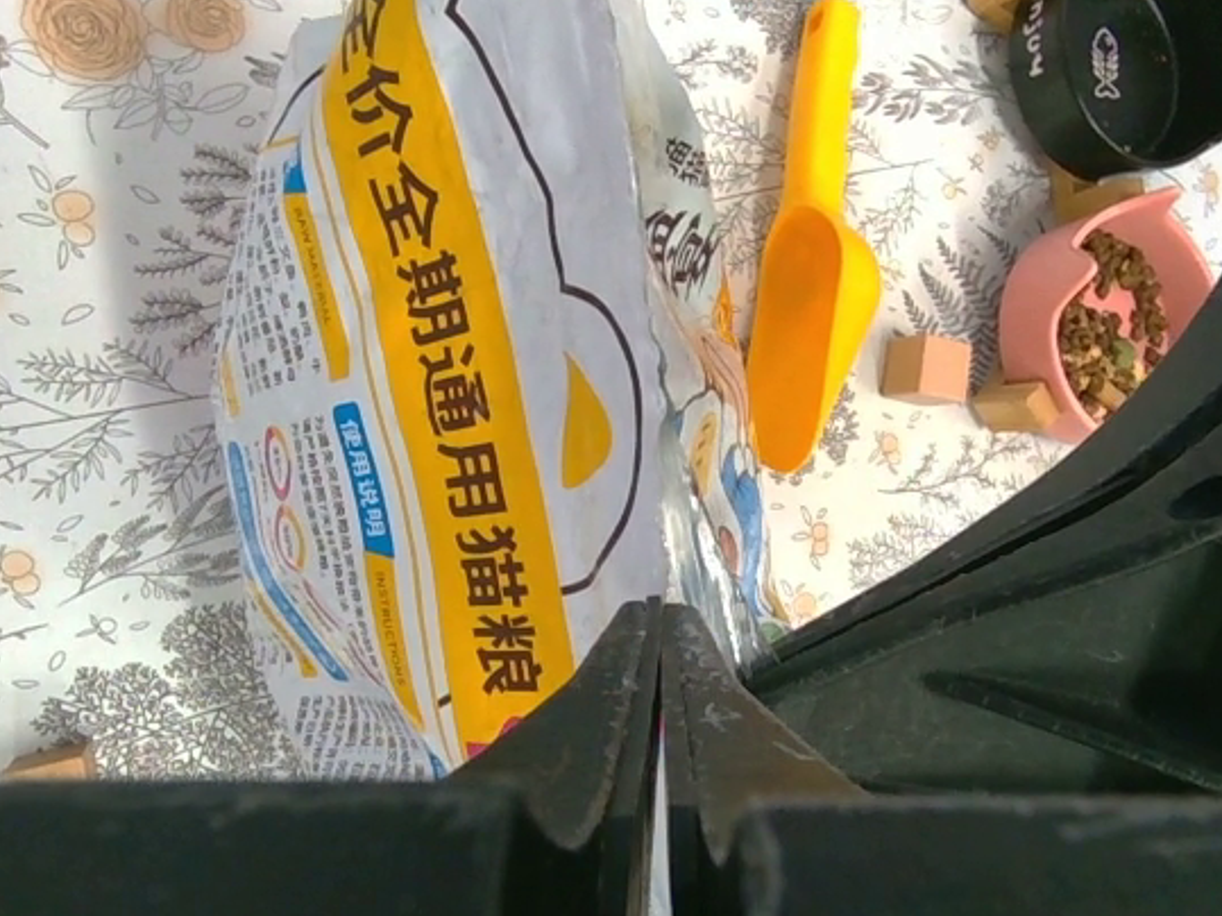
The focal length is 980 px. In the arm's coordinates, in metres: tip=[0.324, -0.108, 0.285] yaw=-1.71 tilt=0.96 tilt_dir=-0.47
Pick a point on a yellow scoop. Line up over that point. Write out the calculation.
Yellow scoop: pixel (812, 284)
Going straight down, the gripper lands at: (386, 551)
Gap right in the image ≈ 0.177 m
Gap up in the image ≈ 0.117 m
Image right, in the arm's axes = (cos(yaw), sin(yaw)) = (cos(-1.71), sin(-1.71)) = (-0.139, -0.990)
Image up, in the arm's axes = (-sin(yaw), cos(yaw)) = (0.990, -0.139)
Move = gap right * image right + gap up * image up = 0.177 * (-0.139, -0.990) + 0.117 * (0.990, -0.139) = (0.091, -0.191) m
Goal = tip + move = (0.324, -0.108) + (0.091, -0.191) = (0.415, -0.299) m
Distance to move = sqrt(0.091^2 + (-0.191)^2) = 0.212 m
Lined up before moving (within 0.02 m)? 0.212 >= 0.02, so no
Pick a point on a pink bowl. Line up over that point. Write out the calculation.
Pink bowl: pixel (1023, 318)
Going straight down, the gripper lands at: (386, 551)
Gap right in the image ≈ 0.307 m
Gap up in the image ≈ 0.114 m
Image right, in the arm's axes = (cos(yaw), sin(yaw)) = (cos(-1.71), sin(-1.71)) = (-0.139, -0.990)
Image up, in the arm's axes = (-sin(yaw), cos(yaw)) = (0.990, -0.139)
Move = gap right * image right + gap up * image up = 0.307 * (-0.139, -0.990) + 0.114 * (0.990, -0.139) = (0.070, -0.320) m
Goal = tip + move = (0.324, -0.108) + (0.070, -0.320) = (0.394, -0.428) m
Distance to move = sqrt(0.070^2 + (-0.320)^2) = 0.328 m
Lined up before moving (within 0.02 m)? 0.328 >= 0.02, so no
